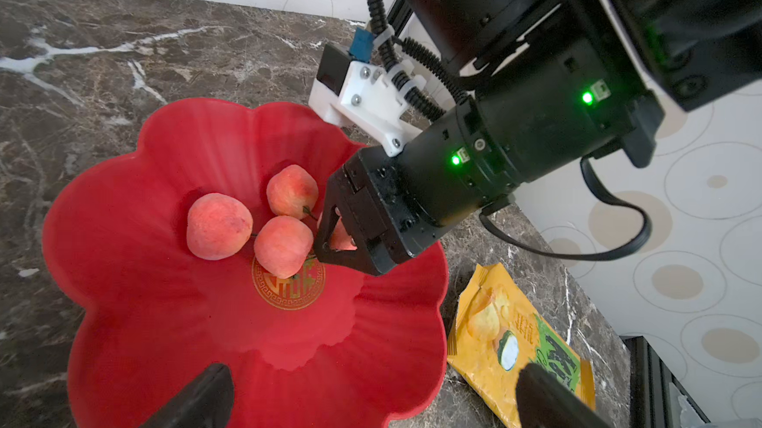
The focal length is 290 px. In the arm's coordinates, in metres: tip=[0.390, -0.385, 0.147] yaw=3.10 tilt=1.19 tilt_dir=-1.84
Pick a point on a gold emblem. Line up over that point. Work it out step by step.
Gold emblem: at (288, 290)
Where the gripper would land: (280, 412)
Error right in the picture ≈ -0.003 m
Error up in the picture ≈ 0.078 m
Picture right, in the arm's axes = (cos(yaw), sin(yaw)) = (cos(3.10), sin(3.10)) = (-0.999, 0.042)
Picture up, in the arm's axes = (-sin(yaw), cos(yaw)) = (-0.042, -0.999)
Move = error right × picture right + error up × picture up = -0.003 × (-0.999, 0.042) + 0.078 × (-0.042, -0.999) = (0.000, -0.078) m
New position = tip + move = (0.390, -0.385) + (0.000, -0.078) = (0.390, -0.463) m
Distance to move = √(0.000² + (-0.078)²) = 0.078 m
Lined up to begin with (within 0.02 m)? 0.078 ≥ 0.02, so no
